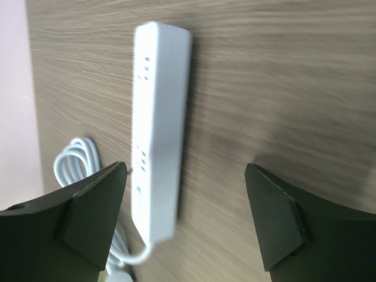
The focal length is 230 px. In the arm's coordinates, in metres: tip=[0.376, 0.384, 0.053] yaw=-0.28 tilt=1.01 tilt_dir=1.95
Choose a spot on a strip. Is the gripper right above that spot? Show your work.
Strip: pixel (158, 123)
Going straight down, the gripper lands at: (215, 160)
Offset right in the picture ≈ -0.027 m
Offset up in the picture ≈ 0.028 m
Picture right, in the arm's axes = (cos(yaw), sin(yaw)) = (cos(-0.28), sin(-0.28)) = (0.961, -0.276)
Picture up, in the arm's axes = (-sin(yaw), cos(yaw)) = (0.276, 0.961)
Move = offset right · picture right + offset up · picture up = -0.027 · (0.961, -0.276) + 0.028 · (0.276, 0.961) = (-0.018, 0.034) m
New position = tip + move = (0.376, 0.384) + (-0.018, 0.034) = (0.358, 0.418) m
Length of the move = √((-0.018)² + 0.034²) = 0.038 m
Lined up (within 0.02 m)? 0.038 ≥ 0.02, so no
